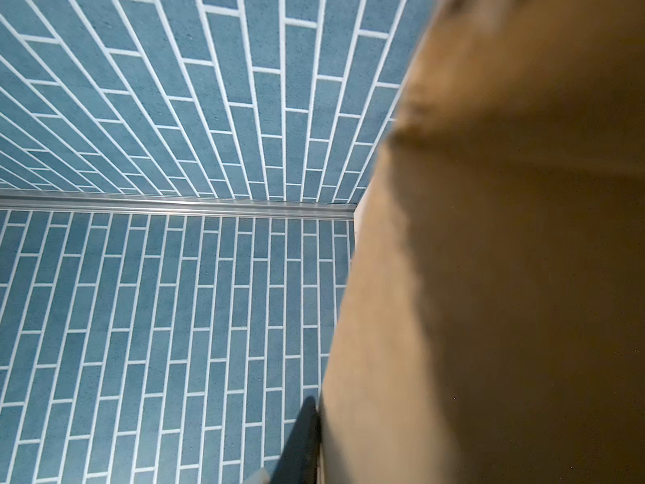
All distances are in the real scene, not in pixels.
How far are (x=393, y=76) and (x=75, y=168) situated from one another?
61.2 cm

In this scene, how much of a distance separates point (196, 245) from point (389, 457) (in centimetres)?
69.6

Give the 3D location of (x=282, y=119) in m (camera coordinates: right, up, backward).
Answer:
(-0.062, 0.181, -0.446)

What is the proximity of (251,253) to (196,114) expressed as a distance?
332 millimetres

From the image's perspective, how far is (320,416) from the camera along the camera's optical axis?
74 millimetres

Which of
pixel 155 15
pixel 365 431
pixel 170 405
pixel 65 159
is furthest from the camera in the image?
pixel 170 405

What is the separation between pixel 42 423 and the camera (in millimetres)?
544

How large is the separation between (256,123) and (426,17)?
272 mm

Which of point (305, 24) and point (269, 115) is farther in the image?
point (269, 115)

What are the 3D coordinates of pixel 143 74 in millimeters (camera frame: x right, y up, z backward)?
(-229, 201, -372)

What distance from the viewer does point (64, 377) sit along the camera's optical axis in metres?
0.570

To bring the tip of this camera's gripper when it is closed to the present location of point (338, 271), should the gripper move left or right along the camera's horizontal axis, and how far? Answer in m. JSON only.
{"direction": "right", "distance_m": 0.040}

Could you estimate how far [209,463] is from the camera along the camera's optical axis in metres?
0.553

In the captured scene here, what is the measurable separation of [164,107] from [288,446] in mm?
480

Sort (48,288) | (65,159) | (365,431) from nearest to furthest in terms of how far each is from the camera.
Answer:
1. (365,431)
2. (65,159)
3. (48,288)

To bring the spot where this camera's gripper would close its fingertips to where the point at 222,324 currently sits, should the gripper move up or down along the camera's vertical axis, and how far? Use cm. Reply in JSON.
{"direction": "down", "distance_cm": 12.5}

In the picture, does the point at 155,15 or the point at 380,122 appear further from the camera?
the point at 380,122

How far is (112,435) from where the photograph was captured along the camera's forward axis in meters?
0.549

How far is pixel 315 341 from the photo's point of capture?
2.123 feet

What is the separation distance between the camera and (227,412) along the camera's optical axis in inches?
22.94

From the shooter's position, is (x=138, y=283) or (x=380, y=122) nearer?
(x=380, y=122)

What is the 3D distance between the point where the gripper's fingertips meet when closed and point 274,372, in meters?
0.582

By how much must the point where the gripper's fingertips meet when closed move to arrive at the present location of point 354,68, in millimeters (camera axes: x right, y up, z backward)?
(39, 265, -270)

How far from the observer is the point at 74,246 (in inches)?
25.48

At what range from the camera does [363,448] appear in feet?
0.204

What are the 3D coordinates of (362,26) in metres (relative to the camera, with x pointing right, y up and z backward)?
(0.046, 0.226, -0.313)

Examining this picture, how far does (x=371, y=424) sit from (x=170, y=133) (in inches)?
20.65
